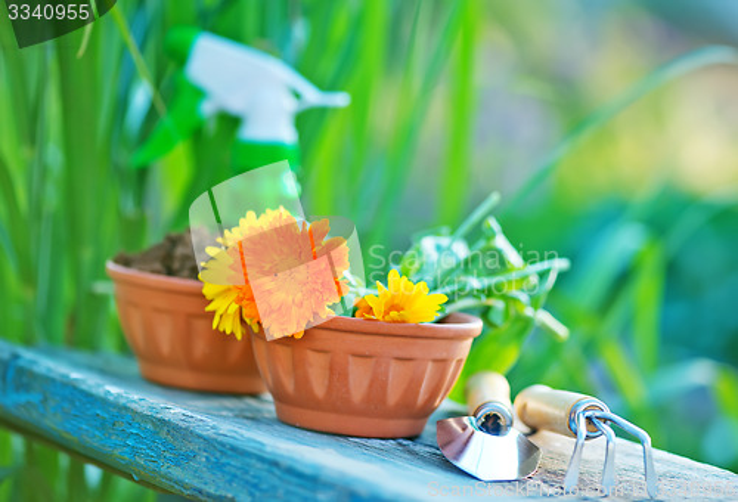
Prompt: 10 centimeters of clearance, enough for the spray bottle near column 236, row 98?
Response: Yep.

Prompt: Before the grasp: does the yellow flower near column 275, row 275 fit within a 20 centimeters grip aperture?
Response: Yep.

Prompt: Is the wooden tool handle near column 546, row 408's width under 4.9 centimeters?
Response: Yep.

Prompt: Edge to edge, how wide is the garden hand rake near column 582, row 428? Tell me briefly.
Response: Somewhere near 4.7 centimeters.

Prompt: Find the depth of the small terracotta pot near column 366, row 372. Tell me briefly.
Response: Somewhere near 61.1 centimeters.

